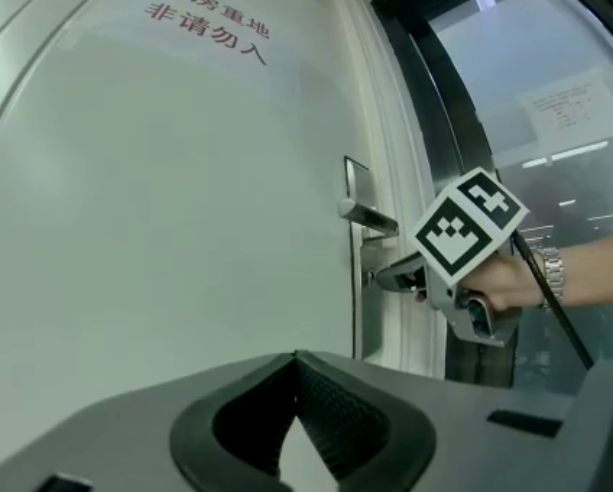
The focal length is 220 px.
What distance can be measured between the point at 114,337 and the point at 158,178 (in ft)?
0.449

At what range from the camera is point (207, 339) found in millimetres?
173

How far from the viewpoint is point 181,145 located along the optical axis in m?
0.178

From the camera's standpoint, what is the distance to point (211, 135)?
20.0 cm

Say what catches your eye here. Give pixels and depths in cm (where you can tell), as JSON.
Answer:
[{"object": "metal wristwatch", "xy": [555, 274]}, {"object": "marker cube", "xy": [472, 226], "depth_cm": 15.2}]

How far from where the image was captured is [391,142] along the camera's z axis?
410 millimetres

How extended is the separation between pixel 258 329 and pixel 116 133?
22.8 cm

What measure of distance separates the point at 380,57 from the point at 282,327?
697 mm

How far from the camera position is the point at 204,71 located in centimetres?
19.8

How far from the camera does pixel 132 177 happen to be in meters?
0.146

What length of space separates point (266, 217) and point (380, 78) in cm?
49.0

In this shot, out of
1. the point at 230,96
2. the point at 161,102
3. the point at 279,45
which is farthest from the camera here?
the point at 279,45

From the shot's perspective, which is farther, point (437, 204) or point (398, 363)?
point (398, 363)

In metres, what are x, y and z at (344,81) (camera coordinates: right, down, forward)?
(0.087, -0.352, 0.404)

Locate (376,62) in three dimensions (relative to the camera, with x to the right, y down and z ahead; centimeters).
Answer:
(19.0, -47.3, 46.0)

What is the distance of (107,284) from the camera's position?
4.96 inches

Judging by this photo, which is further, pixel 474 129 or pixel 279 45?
pixel 474 129

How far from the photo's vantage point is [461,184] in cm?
16.1
